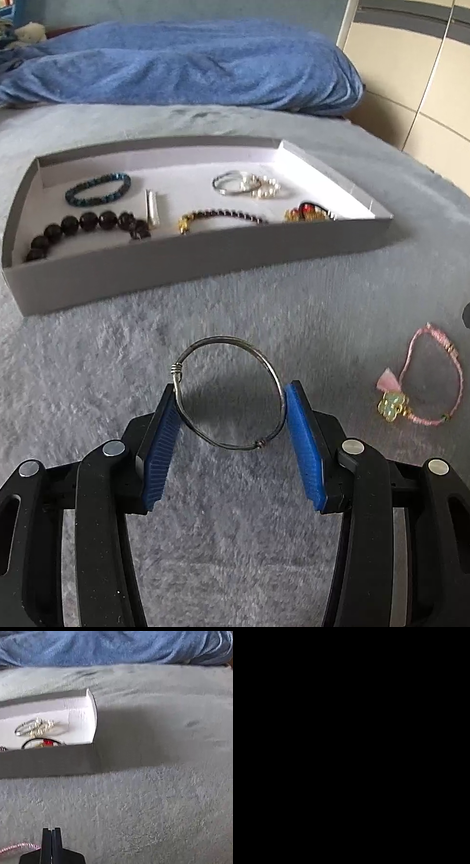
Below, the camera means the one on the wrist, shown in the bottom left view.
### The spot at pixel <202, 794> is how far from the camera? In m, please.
Somewhere near 0.199 m.

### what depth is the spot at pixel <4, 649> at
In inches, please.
Depth: 35.7 in.

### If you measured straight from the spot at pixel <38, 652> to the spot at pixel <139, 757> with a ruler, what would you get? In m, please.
Looks like 0.899 m.

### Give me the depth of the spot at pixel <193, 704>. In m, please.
About 0.422 m from the camera.

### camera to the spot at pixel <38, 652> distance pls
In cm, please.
Approximately 92.3 cm.

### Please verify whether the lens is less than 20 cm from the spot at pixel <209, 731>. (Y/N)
N

